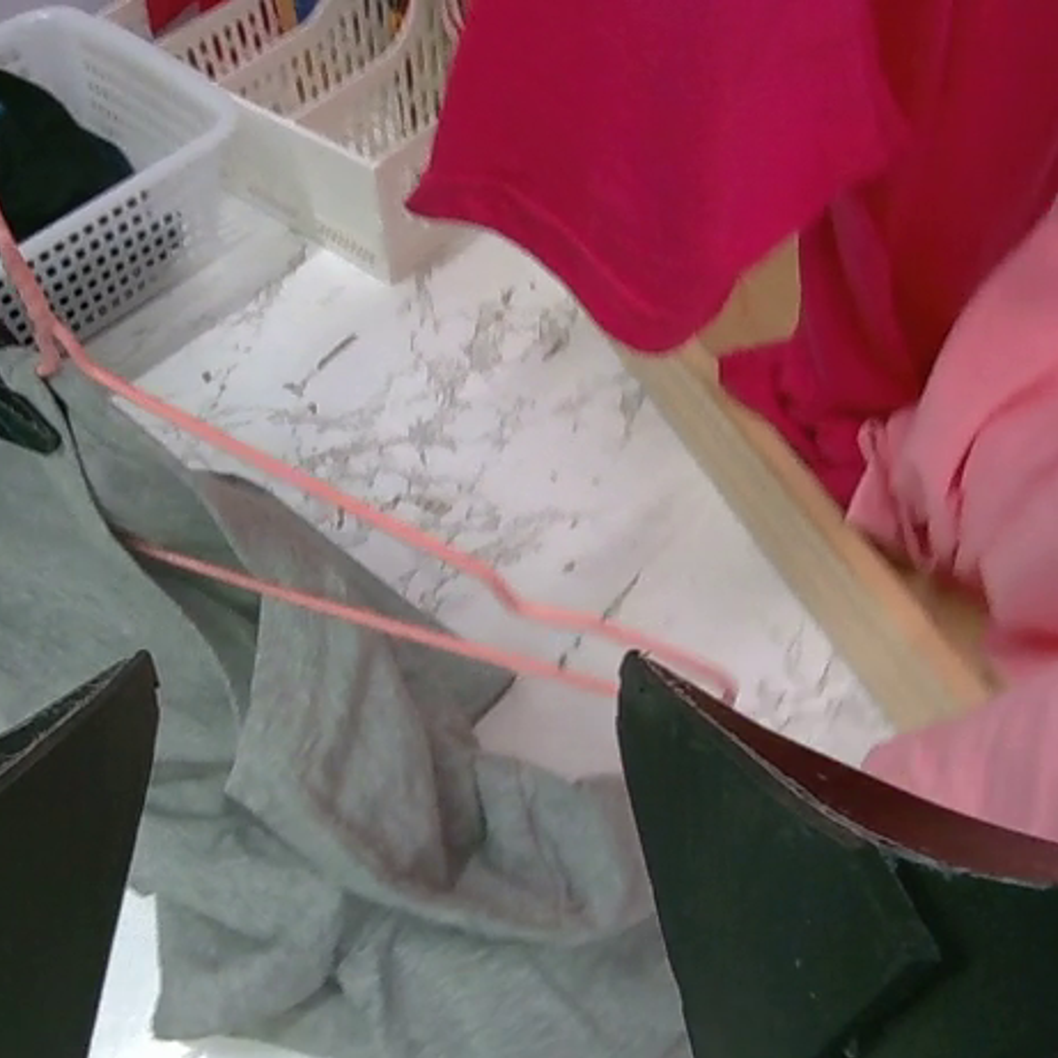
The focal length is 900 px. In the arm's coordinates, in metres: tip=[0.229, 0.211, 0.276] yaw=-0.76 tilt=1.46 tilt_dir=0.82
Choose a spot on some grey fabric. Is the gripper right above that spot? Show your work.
Grey fabric: at (398, 905)
Going straight down, the gripper lands at: (470, 948)
Error right in the image ≈ -0.024 m
Error up in the image ≈ 0.009 m
Image right, in the arm's axes = (cos(yaw), sin(yaw)) = (cos(-0.76), sin(-0.76)) = (0.725, -0.689)
Image up, in the arm's axes = (-sin(yaw), cos(yaw)) = (0.689, 0.725)
Move = error right × image right + error up × image up = -0.024 × (0.725, -0.689) + 0.009 × (0.689, 0.725) = (-0.011, 0.023) m
Goal = tip + move = (0.229, 0.211) + (-0.011, 0.023) = (0.218, 0.234) m
Distance to move = √((-0.011)² + 0.023²) = 0.025 m
Lined up (within 0.02 m)? 0.025 ≥ 0.02, so no
